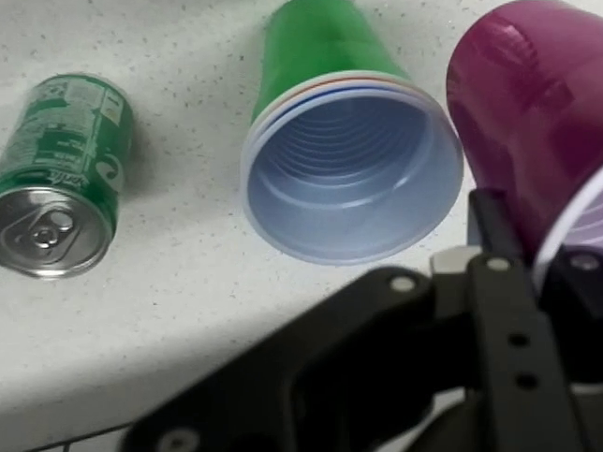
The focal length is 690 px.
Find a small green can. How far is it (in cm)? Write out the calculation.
Location: (50, 200)
Opposite edges: (4, 151), (118, 201)
Apparent span = sqrt((118 - 4)^2 + (201 - 151)^2) = 124 px
Real span ≈ 5.4 cm
Distance = focal length * real span / apparent span = 690 * 5.4 / 124 = 30.0 cm
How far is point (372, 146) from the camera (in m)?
0.331
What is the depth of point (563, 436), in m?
0.077
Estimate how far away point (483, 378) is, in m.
0.091
